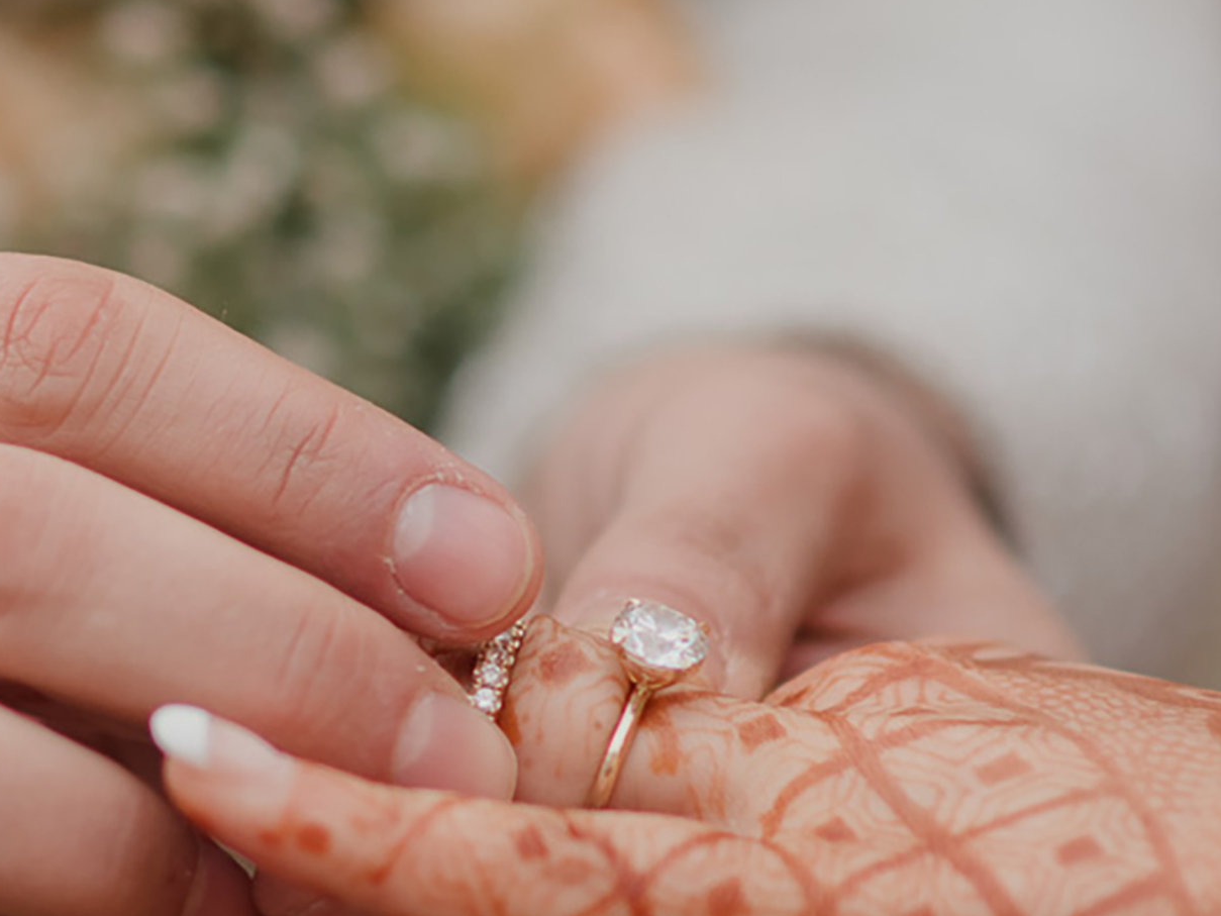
1. Distance of the diamond engagement ring @ x=646, y=672 from the lens?
The diamond engagement ring @ x=646, y=672 sits about 0.204 m away.
